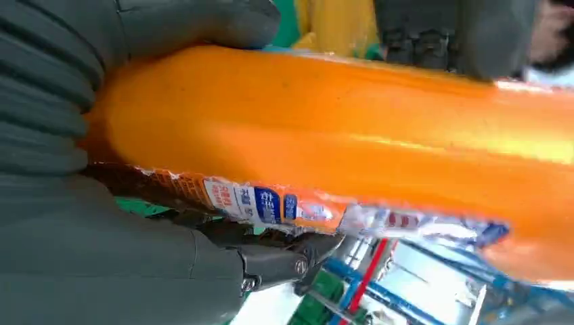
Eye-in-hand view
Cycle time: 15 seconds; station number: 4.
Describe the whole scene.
A large, glossy orange item with printed markings along its lower edge stretches across the view, next to the dark, ribbed parts of a gripper. Behind it are patches of green and yellow, along with blue and red bars in a bright, cluttered background.
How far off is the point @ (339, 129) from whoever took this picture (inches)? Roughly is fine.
Around 4 in.
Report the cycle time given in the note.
15 seconds
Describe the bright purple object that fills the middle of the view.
The big object across the middle is orange, not purple.
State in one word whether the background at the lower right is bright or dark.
Bright
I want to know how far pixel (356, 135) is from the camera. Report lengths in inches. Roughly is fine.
Around 4 in.
